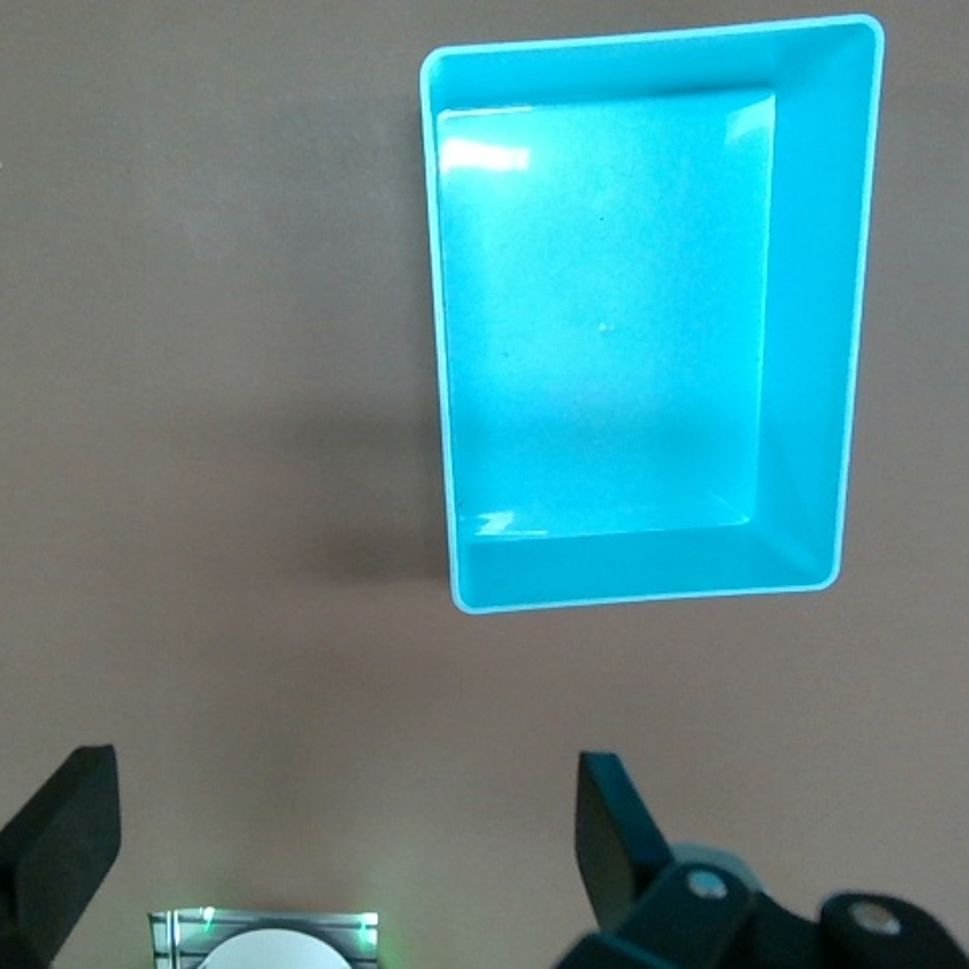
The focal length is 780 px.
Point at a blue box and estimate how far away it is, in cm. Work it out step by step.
Pixel: (651, 196)
Edges: (437, 328), (860, 301)
Size in the image = sqrt((860 - 437)^2 + (328 - 301)^2) = 424 px
Physical size: about 25.5 cm
Distance = focal length * physical size / size in the image = 780 * 25.5 / 424 = 46.9 cm
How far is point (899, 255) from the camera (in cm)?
52.1
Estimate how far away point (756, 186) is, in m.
0.511
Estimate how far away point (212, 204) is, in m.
0.513
